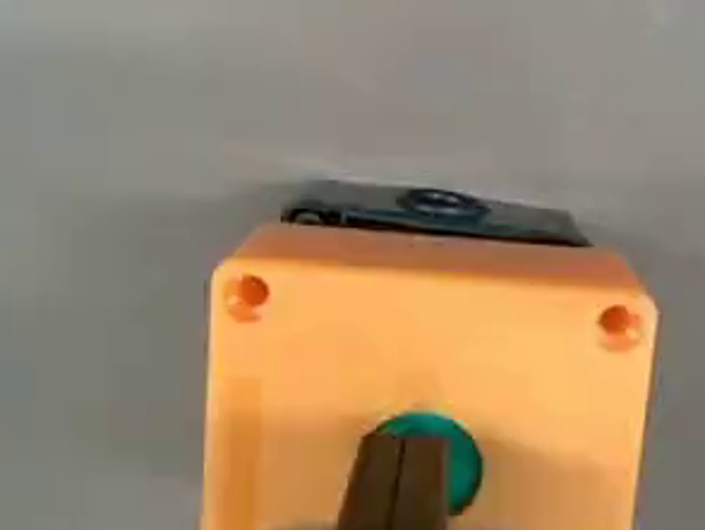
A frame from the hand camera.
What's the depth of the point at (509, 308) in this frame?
That's 6.3 inches.
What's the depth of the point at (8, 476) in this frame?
That's 10.4 inches.
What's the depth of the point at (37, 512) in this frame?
That's 10.4 inches.
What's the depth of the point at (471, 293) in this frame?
That's 6.3 inches.
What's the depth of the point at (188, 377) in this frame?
That's 9.9 inches.
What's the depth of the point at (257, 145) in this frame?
That's 9.3 inches.
